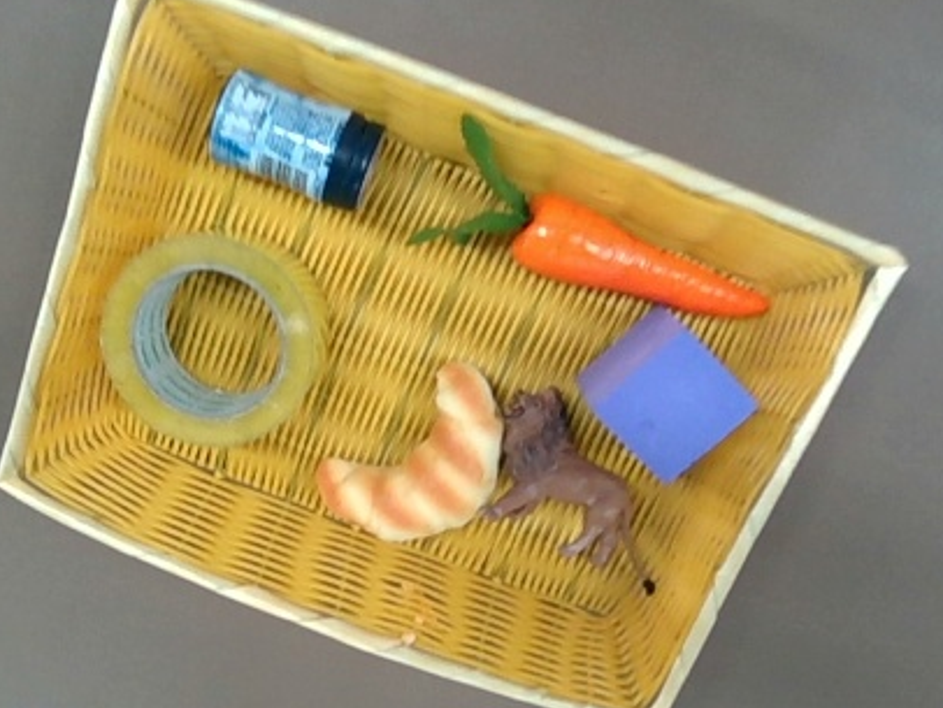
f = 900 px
1. If the tape were slid straight up to the top edge of the photo, would it still be in the left half?
yes
2. At the same range, which of the yellow basket at x=477, y=604 or the tape would return more points to a depth camera?
the yellow basket
3. When sorting by increasing size, is it an error if the tape comes earlier than the yellow basket at x=477, y=604?
no
4. If the camera were level and pointing due south, would the tape be toward the west or east?
east
5. Cutting away the image from the bottom up, is the tape gone before the toy carrot?
yes
